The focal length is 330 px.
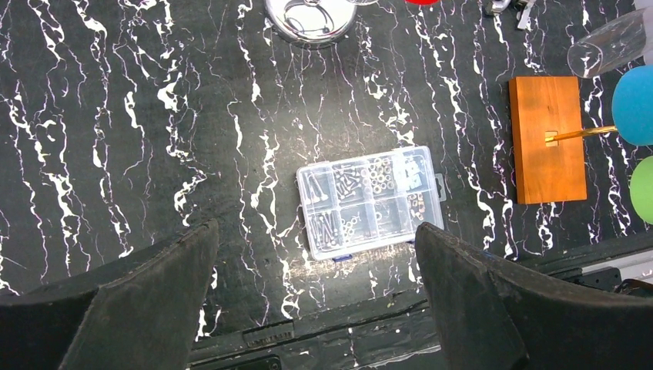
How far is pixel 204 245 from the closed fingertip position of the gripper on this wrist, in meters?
0.047

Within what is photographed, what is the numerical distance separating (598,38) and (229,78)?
0.501 m

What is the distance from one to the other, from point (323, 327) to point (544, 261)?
1.311 ft

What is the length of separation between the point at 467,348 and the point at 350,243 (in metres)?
0.379

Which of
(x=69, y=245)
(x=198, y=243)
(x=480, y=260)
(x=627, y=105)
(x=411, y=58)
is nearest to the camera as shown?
(x=480, y=260)

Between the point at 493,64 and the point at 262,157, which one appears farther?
the point at 493,64

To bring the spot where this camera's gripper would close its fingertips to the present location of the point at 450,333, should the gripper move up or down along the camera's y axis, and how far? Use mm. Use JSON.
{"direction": "down", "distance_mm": 31}

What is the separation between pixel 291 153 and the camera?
0.505 metres

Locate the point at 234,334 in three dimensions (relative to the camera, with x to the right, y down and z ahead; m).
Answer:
(-0.127, 0.215, 0.488)

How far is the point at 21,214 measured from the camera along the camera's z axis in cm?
44.4

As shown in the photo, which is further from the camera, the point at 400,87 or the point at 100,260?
the point at 400,87

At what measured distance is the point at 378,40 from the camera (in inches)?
20.93

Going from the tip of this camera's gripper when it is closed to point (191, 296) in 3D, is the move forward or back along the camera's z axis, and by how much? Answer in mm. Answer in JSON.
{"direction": "back", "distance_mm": 29}

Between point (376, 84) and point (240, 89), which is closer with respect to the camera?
point (240, 89)

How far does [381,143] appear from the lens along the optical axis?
1.733ft

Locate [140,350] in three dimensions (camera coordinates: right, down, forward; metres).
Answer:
(-0.048, 0.043, 0.087)

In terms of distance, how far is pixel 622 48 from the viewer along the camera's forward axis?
16.15 inches

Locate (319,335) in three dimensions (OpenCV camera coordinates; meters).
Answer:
(-0.001, 0.226, 0.509)

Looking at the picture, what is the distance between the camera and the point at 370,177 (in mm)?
489

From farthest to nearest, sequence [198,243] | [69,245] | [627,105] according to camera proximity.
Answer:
[69,245]
[627,105]
[198,243]

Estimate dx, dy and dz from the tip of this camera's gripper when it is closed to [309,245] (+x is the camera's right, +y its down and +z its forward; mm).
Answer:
(-15, 69, 357)

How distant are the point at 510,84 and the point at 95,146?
2.155ft

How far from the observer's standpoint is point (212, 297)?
0.482 meters

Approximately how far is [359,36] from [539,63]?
1.076 feet

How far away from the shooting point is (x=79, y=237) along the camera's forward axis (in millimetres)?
455

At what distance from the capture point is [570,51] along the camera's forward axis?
47.1 centimetres

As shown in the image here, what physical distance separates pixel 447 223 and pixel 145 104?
49.6cm
